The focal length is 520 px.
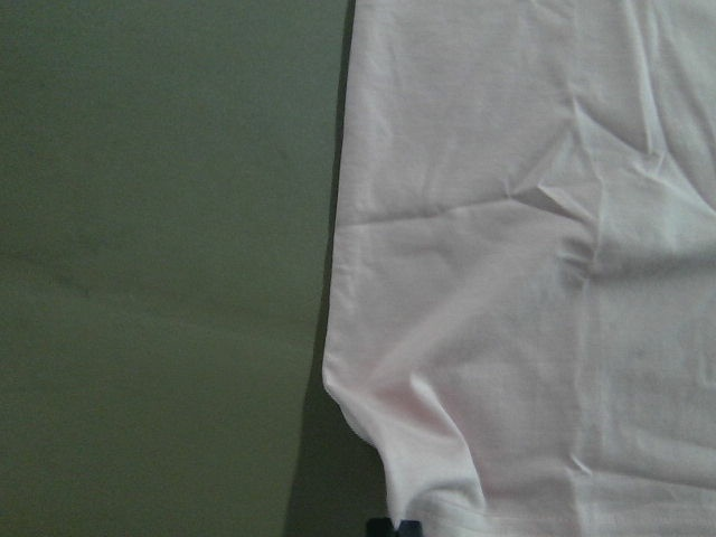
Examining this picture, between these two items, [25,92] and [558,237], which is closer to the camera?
[25,92]

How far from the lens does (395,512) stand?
15.6 cm

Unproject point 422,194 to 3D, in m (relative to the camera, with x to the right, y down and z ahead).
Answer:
(0.025, -0.030, 0.200)

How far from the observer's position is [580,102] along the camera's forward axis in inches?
8.39

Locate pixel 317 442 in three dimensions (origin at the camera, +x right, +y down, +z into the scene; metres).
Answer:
(-0.015, 0.062, 0.190)

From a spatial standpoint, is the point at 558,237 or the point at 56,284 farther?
the point at 558,237

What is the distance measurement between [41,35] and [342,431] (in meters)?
0.18

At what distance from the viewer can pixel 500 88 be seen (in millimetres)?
208

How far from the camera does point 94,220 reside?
181 mm

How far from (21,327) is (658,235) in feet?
0.80

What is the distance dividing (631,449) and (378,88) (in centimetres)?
17.5

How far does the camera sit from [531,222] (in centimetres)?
20.6

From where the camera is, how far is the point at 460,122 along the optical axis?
204 millimetres

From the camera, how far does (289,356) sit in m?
0.19

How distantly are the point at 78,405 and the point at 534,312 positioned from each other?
0.555ft

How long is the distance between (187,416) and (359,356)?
0.211ft

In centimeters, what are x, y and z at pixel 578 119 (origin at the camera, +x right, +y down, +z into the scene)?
(9.0, -6.2, 21.3)

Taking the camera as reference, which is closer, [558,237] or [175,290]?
[175,290]

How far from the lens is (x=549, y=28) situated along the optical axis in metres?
0.21

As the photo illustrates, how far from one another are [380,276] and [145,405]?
0.10m

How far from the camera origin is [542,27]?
0.694 feet
